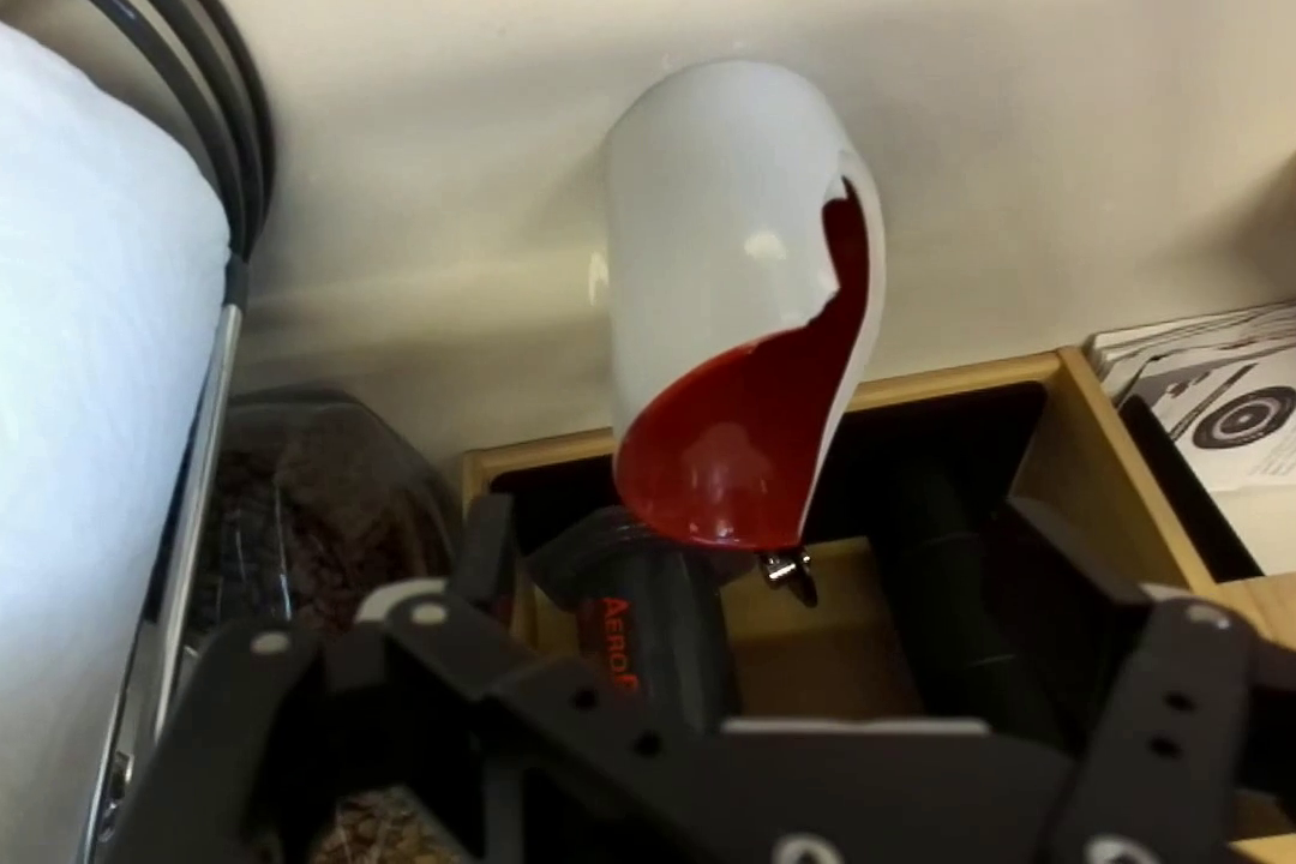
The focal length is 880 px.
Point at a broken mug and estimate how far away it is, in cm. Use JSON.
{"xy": [733, 241], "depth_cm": 19.4}
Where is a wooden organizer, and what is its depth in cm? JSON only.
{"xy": [1127, 481], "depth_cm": 32.1}
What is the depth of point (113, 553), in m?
0.152
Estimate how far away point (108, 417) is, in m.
0.156
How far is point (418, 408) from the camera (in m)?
0.346
